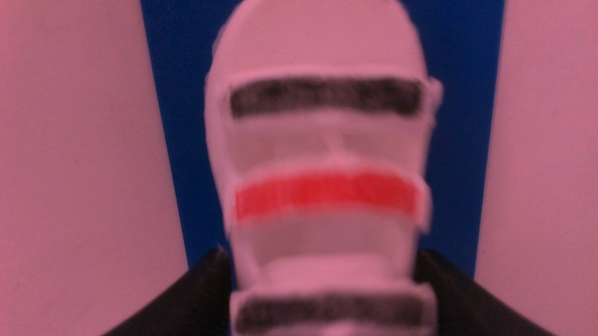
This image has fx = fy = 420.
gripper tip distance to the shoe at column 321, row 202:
0.042 m
